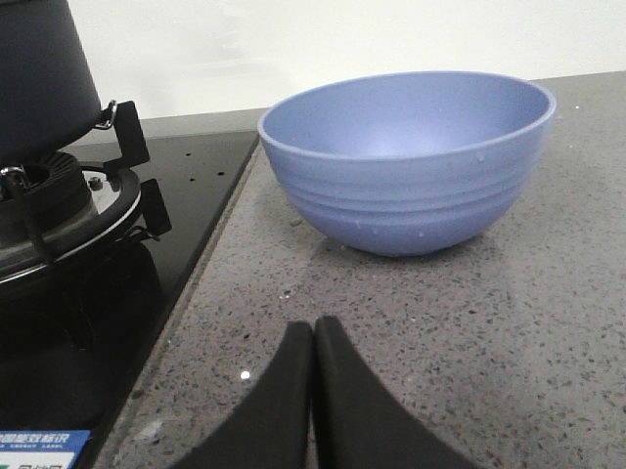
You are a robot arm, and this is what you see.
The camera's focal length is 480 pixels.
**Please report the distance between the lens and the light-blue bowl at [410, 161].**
About 7.4 inches.

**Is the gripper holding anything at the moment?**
No, the gripper doesn't appear to be holding anything.

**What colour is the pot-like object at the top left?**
Black or very dark

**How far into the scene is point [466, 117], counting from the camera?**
About 12.4 inches.

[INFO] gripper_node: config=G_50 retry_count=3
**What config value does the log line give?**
The log line gives the config value as G_50.

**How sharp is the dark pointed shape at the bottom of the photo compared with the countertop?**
The dark pointed shape is blurry, while the speckled countertop looks sharper.

